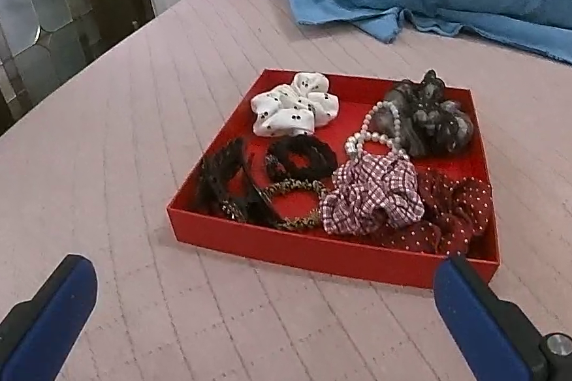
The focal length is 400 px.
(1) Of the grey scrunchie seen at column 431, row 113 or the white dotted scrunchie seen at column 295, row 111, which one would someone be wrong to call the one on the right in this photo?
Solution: the white dotted scrunchie
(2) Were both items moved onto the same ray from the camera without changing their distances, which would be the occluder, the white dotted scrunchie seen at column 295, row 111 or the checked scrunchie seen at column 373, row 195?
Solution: the checked scrunchie
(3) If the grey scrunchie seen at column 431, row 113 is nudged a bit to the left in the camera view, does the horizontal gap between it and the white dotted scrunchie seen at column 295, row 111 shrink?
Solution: yes
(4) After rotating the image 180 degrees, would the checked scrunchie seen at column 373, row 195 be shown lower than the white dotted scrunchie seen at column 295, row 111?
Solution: no
